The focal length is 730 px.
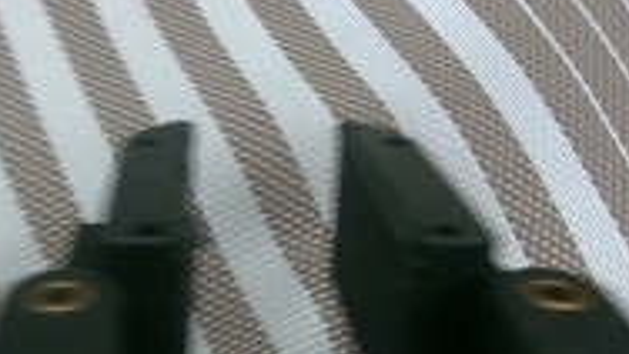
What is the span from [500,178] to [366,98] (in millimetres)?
37

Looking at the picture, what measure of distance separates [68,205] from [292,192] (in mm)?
51

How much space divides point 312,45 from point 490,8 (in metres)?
0.047

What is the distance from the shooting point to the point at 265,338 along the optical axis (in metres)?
0.155

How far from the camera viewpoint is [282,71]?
0.180 m

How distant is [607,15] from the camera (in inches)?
7.78

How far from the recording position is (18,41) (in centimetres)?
17.4

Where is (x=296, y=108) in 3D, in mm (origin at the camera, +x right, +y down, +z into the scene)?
(-5, -16, 177)

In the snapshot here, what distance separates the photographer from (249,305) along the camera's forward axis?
0.515 ft

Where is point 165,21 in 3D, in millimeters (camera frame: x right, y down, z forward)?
(-38, -39, 181)

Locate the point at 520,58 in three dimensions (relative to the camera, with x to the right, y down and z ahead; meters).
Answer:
(0.050, -0.029, 0.190)

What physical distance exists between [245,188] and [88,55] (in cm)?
5.2

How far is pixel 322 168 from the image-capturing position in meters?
0.172

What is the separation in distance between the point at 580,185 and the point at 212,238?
87 millimetres

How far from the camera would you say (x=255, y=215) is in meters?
0.165

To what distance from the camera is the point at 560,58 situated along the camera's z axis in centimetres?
19.1

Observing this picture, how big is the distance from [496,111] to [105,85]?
0.095m

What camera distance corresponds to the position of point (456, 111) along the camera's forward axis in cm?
18.2
